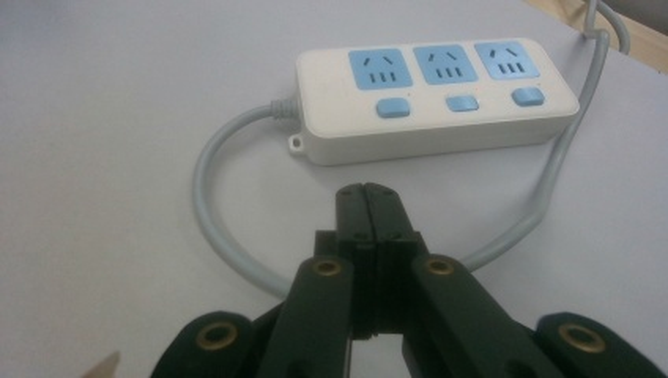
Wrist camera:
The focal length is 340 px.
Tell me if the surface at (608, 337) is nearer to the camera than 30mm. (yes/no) No.
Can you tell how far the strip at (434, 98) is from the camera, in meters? 0.20m.
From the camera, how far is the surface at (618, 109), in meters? 0.25m.
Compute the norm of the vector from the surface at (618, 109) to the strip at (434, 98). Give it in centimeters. 15cm.
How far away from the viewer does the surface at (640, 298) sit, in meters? 0.18m.
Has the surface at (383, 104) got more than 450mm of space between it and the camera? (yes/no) No.
